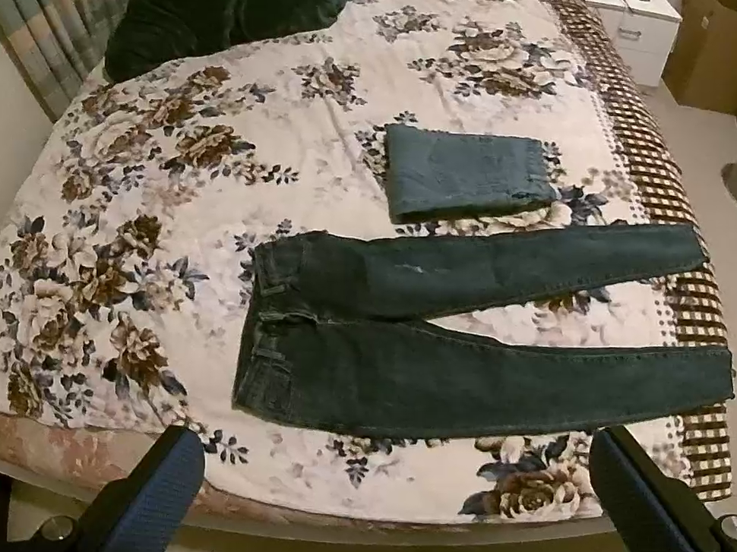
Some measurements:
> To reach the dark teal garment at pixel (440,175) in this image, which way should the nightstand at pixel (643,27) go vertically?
down
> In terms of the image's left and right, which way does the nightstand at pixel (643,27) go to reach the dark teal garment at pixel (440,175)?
left
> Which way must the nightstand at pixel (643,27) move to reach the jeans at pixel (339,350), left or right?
left
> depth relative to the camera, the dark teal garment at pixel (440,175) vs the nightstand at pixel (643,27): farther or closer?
closer
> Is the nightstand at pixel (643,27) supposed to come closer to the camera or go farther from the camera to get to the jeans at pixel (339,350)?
closer
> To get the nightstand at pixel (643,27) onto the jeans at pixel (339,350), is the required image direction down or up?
down
